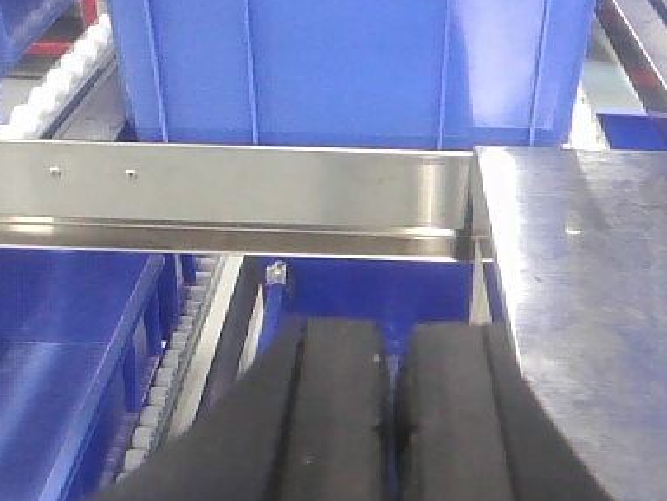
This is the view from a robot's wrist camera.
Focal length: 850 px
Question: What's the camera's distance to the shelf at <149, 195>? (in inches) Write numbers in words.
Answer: Twenty-six inches

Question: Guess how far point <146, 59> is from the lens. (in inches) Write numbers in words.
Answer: Twenty-three inches

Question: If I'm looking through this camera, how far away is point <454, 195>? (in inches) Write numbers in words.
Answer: Twenty-five inches

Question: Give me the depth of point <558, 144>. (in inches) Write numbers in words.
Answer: Twenty-five inches

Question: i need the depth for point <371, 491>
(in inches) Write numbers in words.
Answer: Three inches

